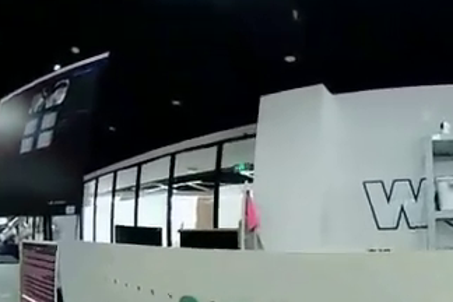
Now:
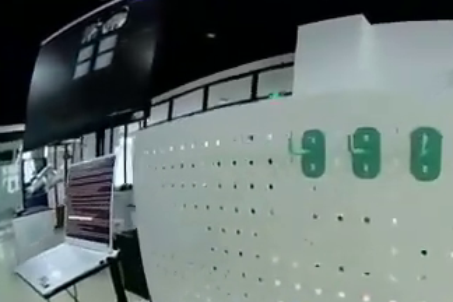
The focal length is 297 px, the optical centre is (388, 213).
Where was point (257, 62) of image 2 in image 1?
[221, 132]
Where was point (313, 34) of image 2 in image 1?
[275, 105]
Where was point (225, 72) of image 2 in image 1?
[191, 141]
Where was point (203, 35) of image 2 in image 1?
[168, 102]
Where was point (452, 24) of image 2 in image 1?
[412, 91]
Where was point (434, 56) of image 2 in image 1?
[395, 126]
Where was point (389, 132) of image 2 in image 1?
out of view
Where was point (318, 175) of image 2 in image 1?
out of view
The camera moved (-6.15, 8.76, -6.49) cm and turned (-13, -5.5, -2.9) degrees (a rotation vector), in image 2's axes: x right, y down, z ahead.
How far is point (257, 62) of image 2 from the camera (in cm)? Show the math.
In image 1: (221, 132)
Lens distortion: too large to triangulate
Depth by eye ≈ 344.6 cm
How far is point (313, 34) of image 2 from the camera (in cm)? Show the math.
In image 1: (275, 105)
Lens distortion: too large to triangulate
Depth by eye ≈ 256.3 cm
